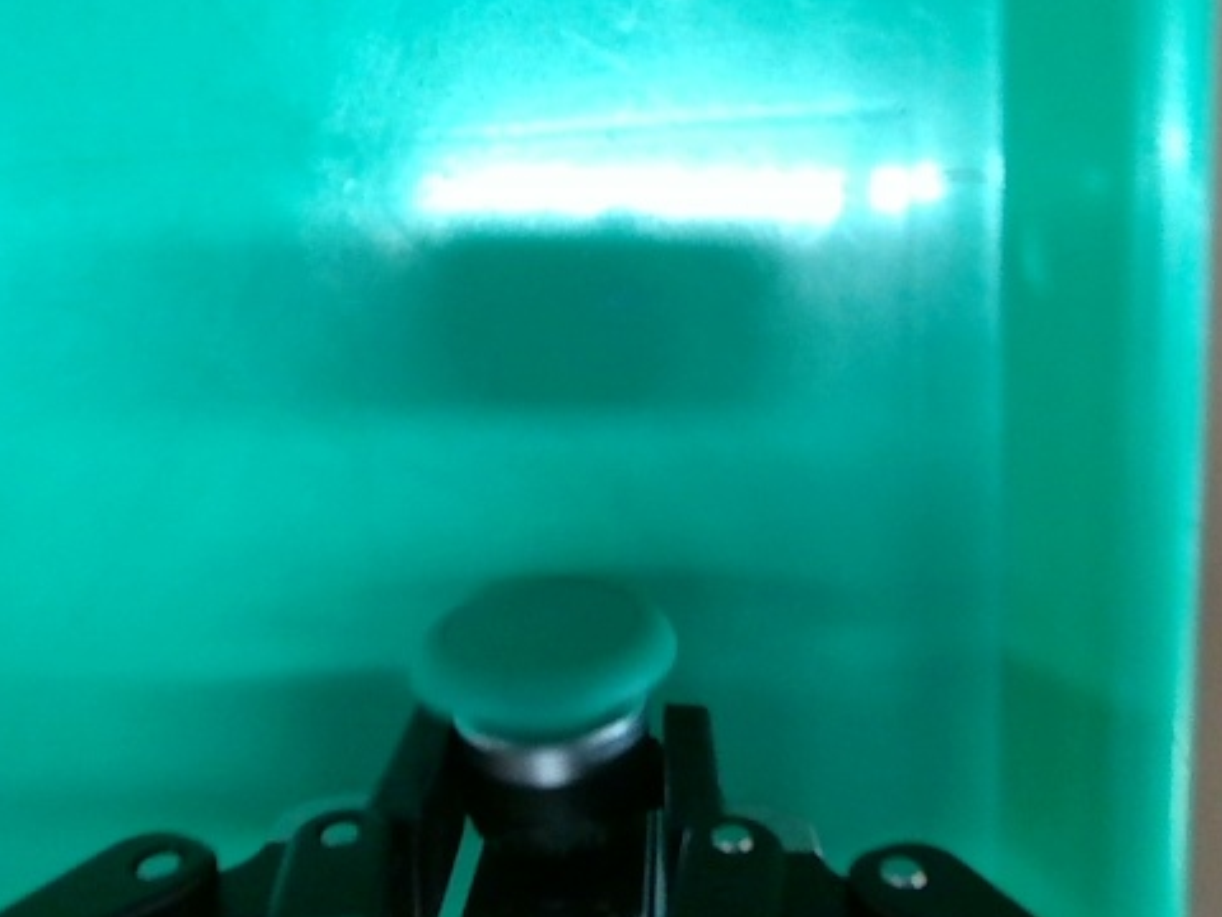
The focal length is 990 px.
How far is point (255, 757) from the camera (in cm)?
17.1
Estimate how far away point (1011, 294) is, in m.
0.155
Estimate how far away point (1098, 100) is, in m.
0.140
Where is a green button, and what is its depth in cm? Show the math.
Pixel: (546, 655)
Edge pixels: (422, 658), (671, 668)
Span in pixels = sqrt((671 - 422)^2 + (668 - 658)^2) = 249 px
Actual span ≈ 3.6 cm
Depth = focal length * actual span / span in pixels = 990 * 3.6 / 249 = 14.3 cm
